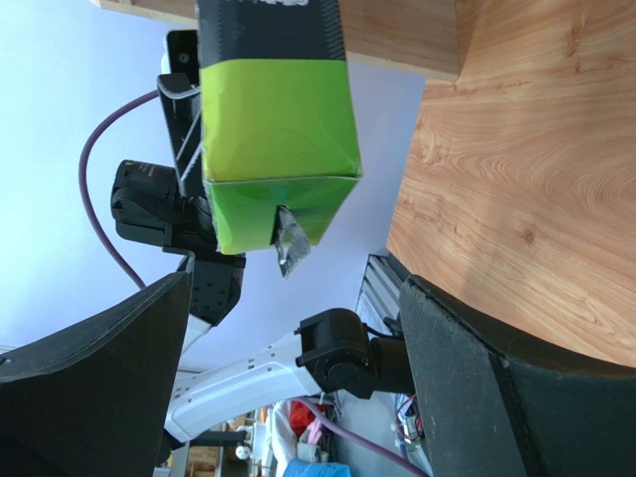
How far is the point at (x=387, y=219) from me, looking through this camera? 79.1 centimeters from the camera.
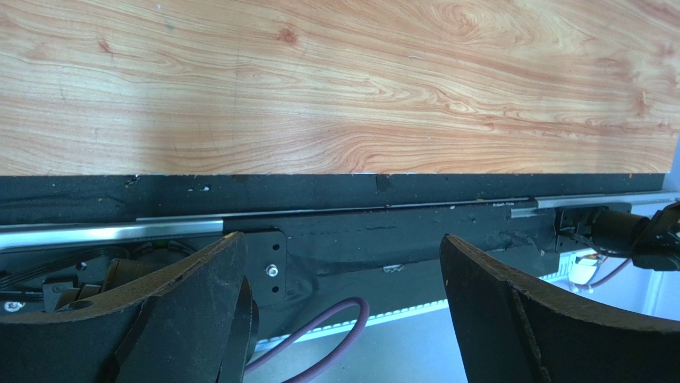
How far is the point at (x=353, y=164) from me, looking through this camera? 33.6 centimeters from the camera.
